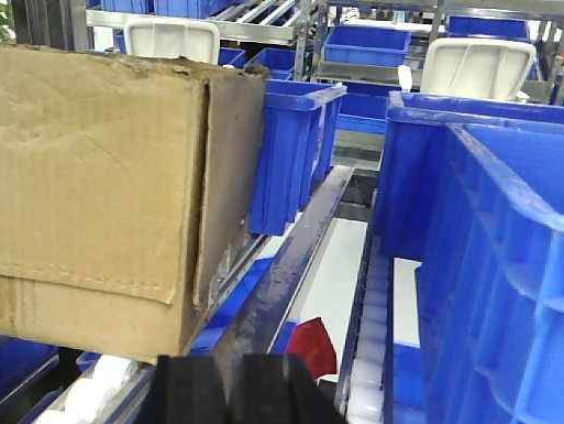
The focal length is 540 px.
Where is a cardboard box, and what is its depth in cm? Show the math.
Position in the image: (64, 193)
Endpoints: (42, 341), (71, 53)
Span in pixels = √((71 − 42)² + (341 − 53)²) = 289 px
Physical span ≈ 20.5 cm
Distance from the camera = focal length × physical span / span in pixels = 540 × 20.5 / 289 = 38.3 cm
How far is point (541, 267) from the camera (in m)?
0.20
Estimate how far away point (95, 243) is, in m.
0.37
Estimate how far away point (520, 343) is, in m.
0.22
